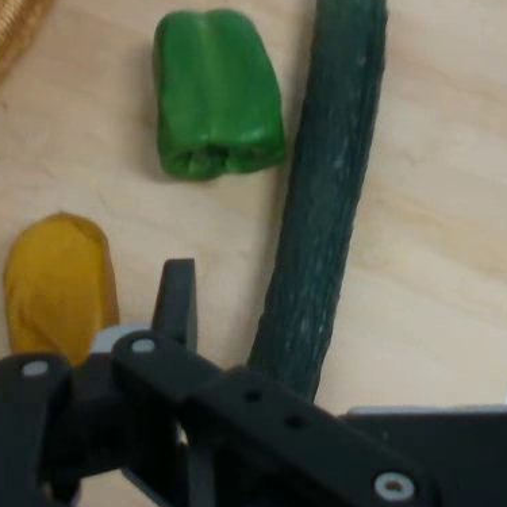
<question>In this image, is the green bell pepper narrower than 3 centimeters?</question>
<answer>no</answer>
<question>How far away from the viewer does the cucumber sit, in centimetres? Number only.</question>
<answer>41.7</answer>
